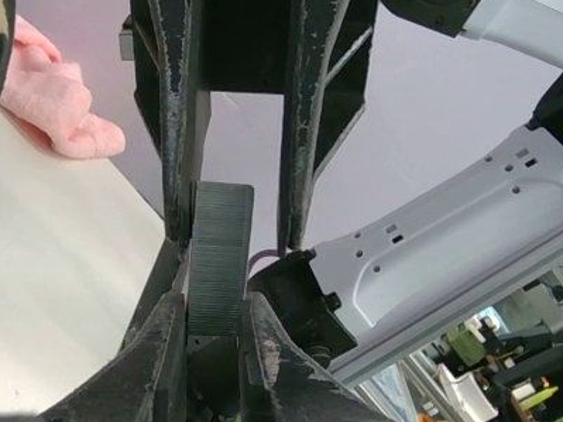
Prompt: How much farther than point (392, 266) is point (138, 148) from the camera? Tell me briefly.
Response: 30.1 centimetres farther.

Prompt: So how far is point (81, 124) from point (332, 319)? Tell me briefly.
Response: roughly 33.5 centimetres

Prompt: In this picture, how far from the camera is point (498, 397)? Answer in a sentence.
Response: It's roughly 144.1 centimetres from the lens.

